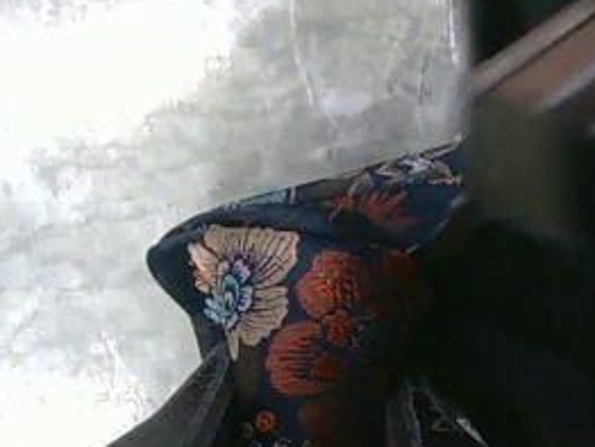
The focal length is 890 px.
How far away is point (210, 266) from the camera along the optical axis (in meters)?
0.130

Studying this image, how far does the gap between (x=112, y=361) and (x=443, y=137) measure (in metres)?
0.085

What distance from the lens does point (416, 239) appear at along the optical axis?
0.419 feet

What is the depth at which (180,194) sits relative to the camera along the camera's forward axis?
188mm

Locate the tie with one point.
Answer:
(298, 293)

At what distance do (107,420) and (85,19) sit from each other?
8.4cm

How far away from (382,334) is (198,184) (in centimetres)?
7.9

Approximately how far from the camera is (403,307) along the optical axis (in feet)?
0.401

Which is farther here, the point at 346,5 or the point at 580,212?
the point at 346,5

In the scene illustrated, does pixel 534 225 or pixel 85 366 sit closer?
pixel 534 225

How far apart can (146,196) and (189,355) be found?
35 mm

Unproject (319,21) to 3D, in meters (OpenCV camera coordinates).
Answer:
(0.005, -0.041, 0.184)

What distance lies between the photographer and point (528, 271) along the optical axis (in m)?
0.109

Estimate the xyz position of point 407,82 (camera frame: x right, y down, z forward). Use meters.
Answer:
(0.023, -0.029, 0.186)

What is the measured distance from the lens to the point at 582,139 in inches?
1.72

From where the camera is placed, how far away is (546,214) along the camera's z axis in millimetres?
49

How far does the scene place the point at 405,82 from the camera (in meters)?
0.186

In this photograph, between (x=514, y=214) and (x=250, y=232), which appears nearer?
(x=514, y=214)
